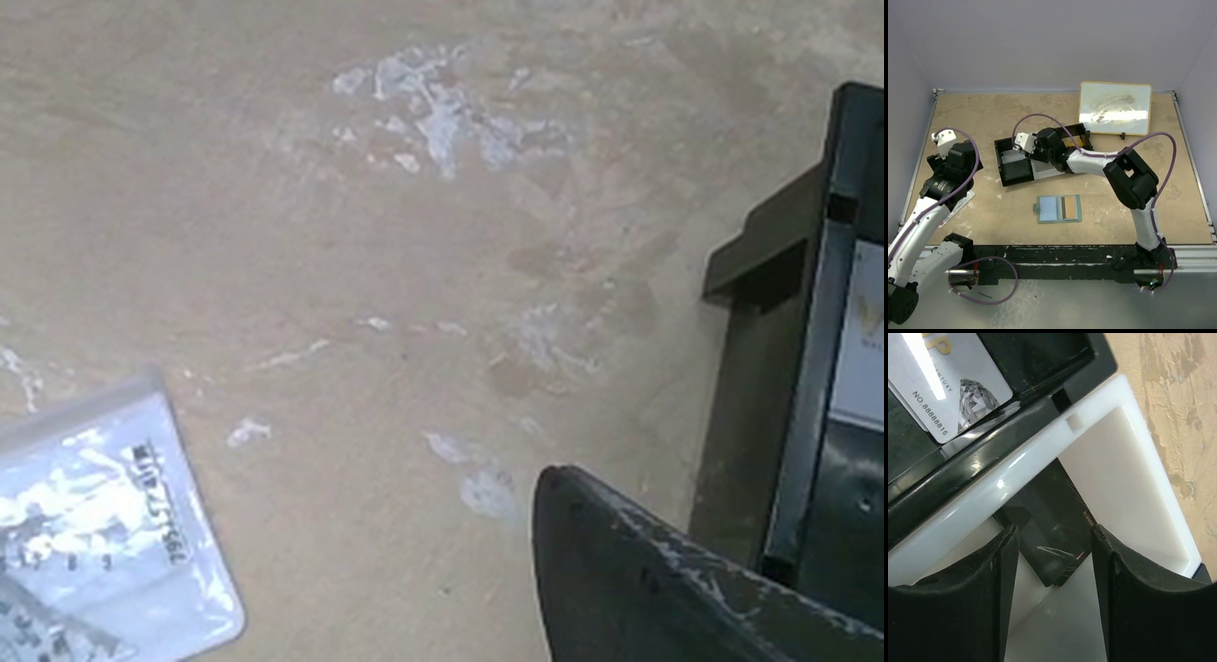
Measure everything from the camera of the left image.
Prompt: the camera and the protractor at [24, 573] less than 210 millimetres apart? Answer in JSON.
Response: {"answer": false}

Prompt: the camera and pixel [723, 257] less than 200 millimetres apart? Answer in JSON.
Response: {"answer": false}

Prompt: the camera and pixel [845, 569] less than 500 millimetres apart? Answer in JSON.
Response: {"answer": true}

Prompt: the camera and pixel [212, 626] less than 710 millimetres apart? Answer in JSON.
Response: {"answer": true}

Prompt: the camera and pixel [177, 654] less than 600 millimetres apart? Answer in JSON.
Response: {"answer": true}

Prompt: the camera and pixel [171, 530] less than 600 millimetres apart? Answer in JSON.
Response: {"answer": true}

